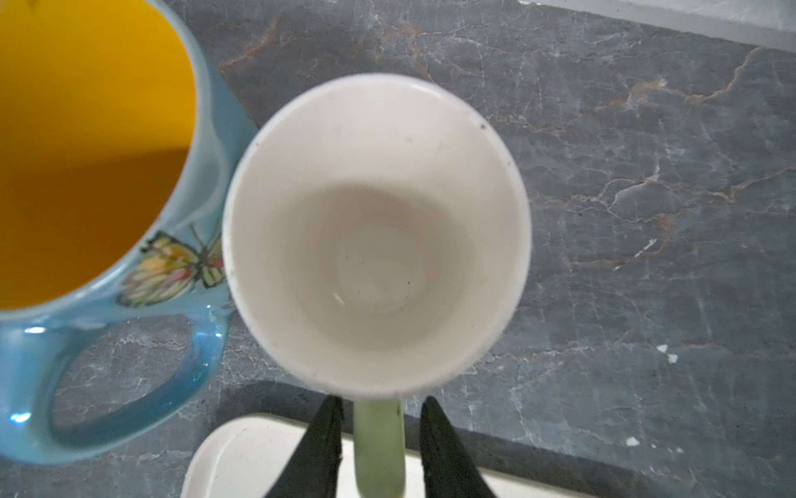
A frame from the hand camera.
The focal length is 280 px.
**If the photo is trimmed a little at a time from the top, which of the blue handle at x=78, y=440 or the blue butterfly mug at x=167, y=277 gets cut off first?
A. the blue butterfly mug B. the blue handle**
A.

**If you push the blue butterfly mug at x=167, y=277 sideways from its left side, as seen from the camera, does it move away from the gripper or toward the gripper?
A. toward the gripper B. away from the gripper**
A.

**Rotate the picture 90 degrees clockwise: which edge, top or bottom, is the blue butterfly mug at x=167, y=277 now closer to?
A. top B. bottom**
A.

